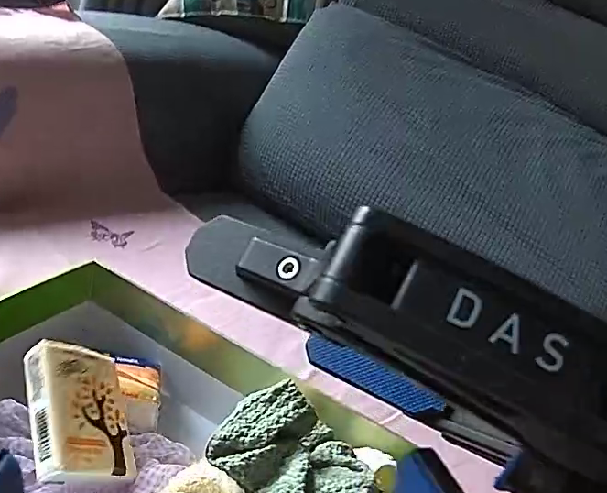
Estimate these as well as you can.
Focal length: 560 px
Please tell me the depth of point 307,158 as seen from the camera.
0.786 metres
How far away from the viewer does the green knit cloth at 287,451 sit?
0.234 metres
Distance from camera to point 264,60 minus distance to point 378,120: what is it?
0.192 metres
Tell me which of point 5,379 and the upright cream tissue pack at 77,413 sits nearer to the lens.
the upright cream tissue pack at 77,413
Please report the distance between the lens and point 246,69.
0.892 metres
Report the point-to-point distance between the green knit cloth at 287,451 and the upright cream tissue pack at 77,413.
0.115 metres
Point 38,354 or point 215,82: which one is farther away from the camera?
point 215,82
